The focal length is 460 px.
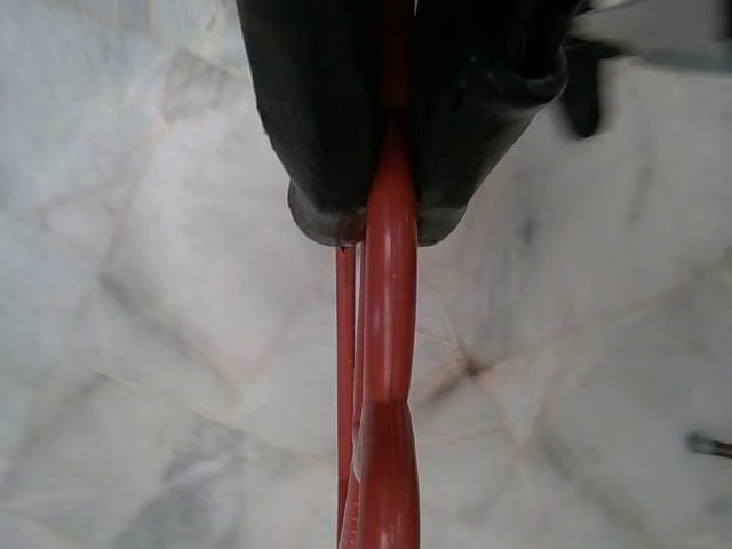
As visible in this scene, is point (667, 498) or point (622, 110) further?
point (667, 498)

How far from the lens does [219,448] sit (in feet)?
2.11

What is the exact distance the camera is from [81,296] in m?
0.62

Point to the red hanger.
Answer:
(388, 459)

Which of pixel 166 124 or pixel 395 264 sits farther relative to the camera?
pixel 166 124

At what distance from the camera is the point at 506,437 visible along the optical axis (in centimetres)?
65.9

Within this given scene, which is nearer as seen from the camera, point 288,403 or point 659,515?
point 288,403

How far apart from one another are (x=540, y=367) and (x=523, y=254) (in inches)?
6.54

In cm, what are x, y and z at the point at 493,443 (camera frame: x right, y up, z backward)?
(18.6, -23.6, -65.9)

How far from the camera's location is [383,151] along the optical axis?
0.07 m

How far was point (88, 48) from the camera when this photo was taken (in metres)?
0.58

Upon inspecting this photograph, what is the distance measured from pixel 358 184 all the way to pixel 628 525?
950 mm

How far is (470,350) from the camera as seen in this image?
64.5cm

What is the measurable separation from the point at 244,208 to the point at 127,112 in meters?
0.20

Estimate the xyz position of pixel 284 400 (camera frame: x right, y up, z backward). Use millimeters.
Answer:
(-114, -169, -641)

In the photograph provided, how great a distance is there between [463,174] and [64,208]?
68.3 cm

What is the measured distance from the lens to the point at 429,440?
0.65 metres

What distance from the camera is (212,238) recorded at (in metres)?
0.62
